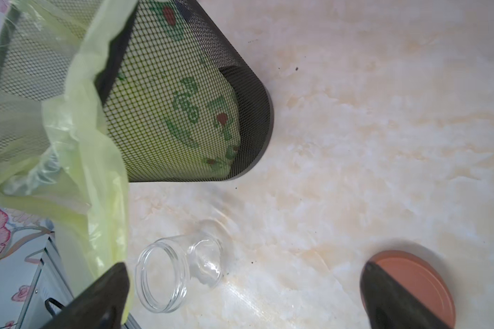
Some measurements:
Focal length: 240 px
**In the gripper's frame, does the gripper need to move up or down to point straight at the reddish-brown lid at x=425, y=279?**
down

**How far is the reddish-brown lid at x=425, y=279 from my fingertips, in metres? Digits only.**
0.243

